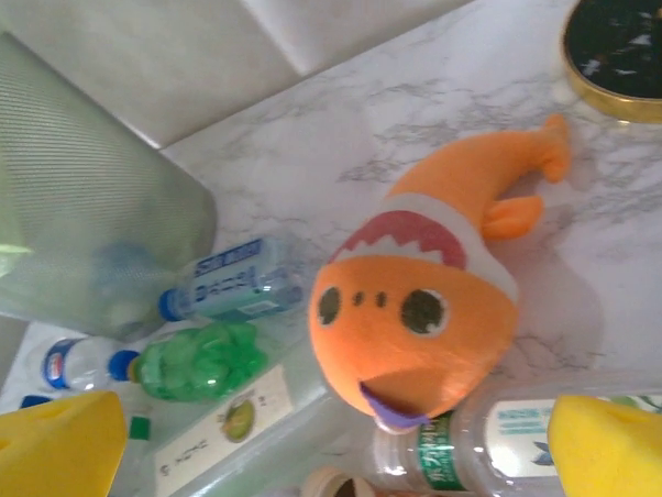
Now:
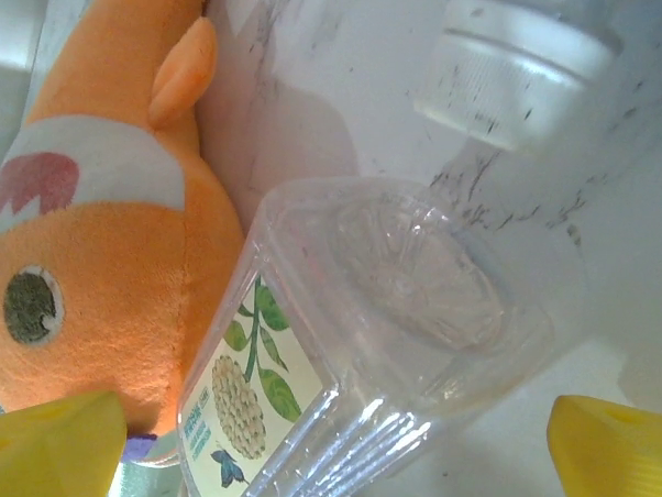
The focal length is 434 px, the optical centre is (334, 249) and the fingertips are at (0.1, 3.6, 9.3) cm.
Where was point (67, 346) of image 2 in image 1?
[434, 346]
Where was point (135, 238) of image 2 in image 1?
[495, 310]
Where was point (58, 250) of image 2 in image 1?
[455, 292]
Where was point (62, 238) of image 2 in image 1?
[458, 286]
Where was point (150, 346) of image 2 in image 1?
[470, 372]
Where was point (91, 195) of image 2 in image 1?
[478, 272]
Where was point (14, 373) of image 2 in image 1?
[389, 341]
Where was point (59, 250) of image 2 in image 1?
[456, 293]
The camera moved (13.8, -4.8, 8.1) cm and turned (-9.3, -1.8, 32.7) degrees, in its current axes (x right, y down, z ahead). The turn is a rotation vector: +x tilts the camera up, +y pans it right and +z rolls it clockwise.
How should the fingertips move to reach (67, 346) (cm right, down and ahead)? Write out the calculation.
Match in image 1: (434, 346)
Lens distortion: small
Corrected for the turn = (434, 346) rotated by (9.3, 1.8, -32.7) degrees = (464, 206)
Parallax in x = 464 - 67 = 397 px
Pixels from centre = 464 - 334 = 130 px
Depth = (focal length × move right - pixels from centre × move ahead) / parallax = (434 × 13.8 - 130 × 8.1) / 397 = (5989.2 - 1053) / 397 = 4936.2 / 397 = 12.4 cm
Right of the camera = (x - centre x) × depth / focal length = (67 - 334) × 12.4 / 434 = -7.6 cm
Down from the camera = (y - centre y) × depth / focal length = (346 - 249) × 12.4 / 434 = 2.8 cm
Offset = (right, down, depth) - fingertips = (-7.6, 2.8, 12.4) - (0.1, 3.6, 9.3) = (-7.7, -0.8, 3.1) cm
If I closed now, would that point be between the fingertips? no
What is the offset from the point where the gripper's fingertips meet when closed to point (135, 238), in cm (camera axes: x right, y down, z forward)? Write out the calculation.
Match in image 1: (495, 310)
Lens distortion: small
Corrected for the turn = (495, 310) rotated by (9.3, 1.8, -32.7) degrees = (499, 141)
Parallax in x = 499 - 135 = 364 px
Pixels from centre = 499 - 334 = 165 px
Depth = (focal length × move right - pixels from centre × move ahead) / parallax = (434 × 13.8 - 165 × 8.1) / 364 = (5989.2 - 1336.5) / 364 = 4652.7 / 364 = 12.8 cm
Right of the camera = (x - centre x) × depth / focal length = (135 - 334) × 12.8 / 434 = -5.9 cm
Down from the camera = (y - centre y) × depth / focal length = (238 - 249) × 12.8 / 434 = -0.3 cm
Offset = (right, down, depth) - fingertips = (-5.9, -0.3, 12.8) - (0.1, 3.6, 9.3) = (-6.0, -3.9, 3.5) cm
If I closed now, would that point be between the fingertips? no
